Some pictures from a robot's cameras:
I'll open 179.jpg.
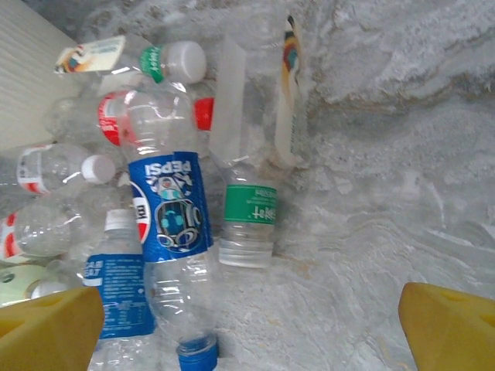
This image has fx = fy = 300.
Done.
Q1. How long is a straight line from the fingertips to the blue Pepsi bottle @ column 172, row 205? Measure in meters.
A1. About 0.140 metres

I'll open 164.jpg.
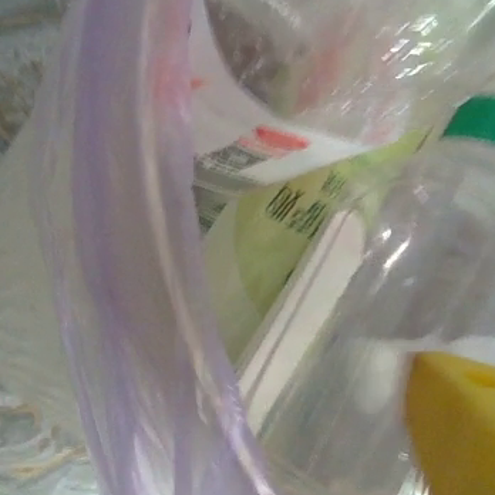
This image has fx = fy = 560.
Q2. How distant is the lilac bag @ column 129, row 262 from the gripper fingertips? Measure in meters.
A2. About 0.026 metres

